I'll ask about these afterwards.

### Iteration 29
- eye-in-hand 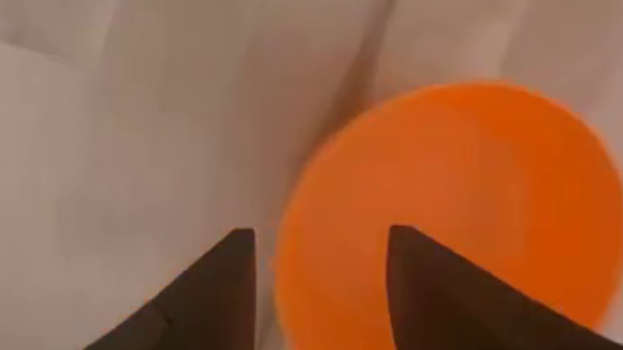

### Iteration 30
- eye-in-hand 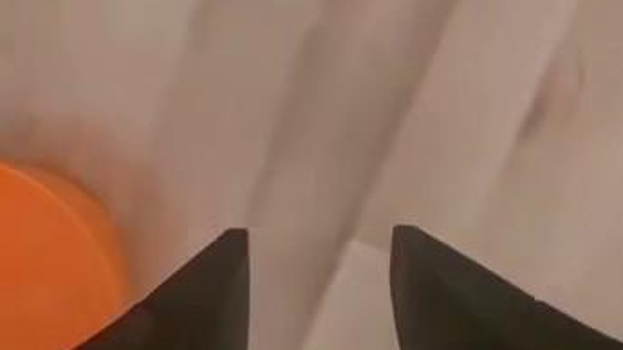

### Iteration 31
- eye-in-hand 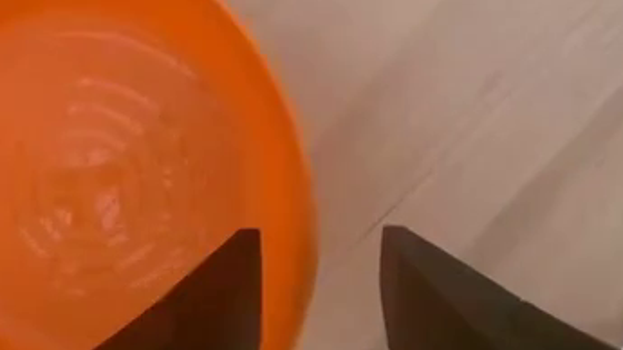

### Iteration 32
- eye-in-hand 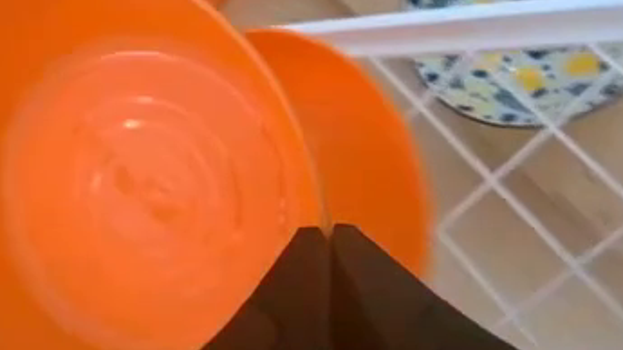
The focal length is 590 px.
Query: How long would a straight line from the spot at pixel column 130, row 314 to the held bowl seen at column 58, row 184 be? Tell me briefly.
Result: Roughly 0.038 m.
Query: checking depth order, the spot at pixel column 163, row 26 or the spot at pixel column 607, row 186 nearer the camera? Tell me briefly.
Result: Should be the spot at pixel column 163, row 26.
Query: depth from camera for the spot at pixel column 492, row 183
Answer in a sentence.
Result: I'd estimate 0.337 m.
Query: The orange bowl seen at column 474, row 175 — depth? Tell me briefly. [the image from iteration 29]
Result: Maybe 0.229 m.
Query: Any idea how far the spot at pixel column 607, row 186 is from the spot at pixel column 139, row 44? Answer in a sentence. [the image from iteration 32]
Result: It comes to 0.264 m.
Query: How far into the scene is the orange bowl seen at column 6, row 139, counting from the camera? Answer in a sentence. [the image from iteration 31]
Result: It's about 0.139 m away.
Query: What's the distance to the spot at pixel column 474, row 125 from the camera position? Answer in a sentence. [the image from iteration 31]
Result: It's roughly 0.146 m from the lens.
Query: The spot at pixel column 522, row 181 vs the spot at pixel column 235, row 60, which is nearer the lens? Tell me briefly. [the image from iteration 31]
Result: Looks like the spot at pixel column 235, row 60.
